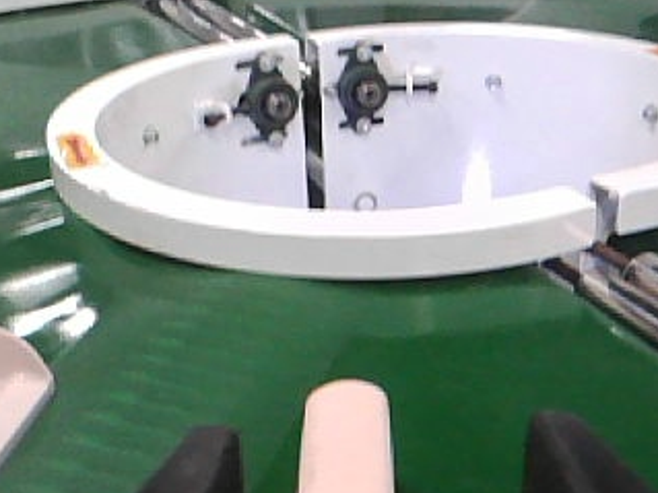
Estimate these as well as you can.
more remote of the spot at pixel (89, 489) and the spot at pixel (341, 248):
The spot at pixel (341, 248).
the spot at pixel (46, 281) depth from viewpoint:
27.4 inches.
sensor-to-spot at pixel (397, 122) distance:
47.0 inches.
the spot at pixel (174, 277) depth estimate:
27.2 inches.
depth at the spot at pixel (440, 337):
24.0 inches.
lens-to-spot at pixel (586, 219) distance:
27.2 inches.
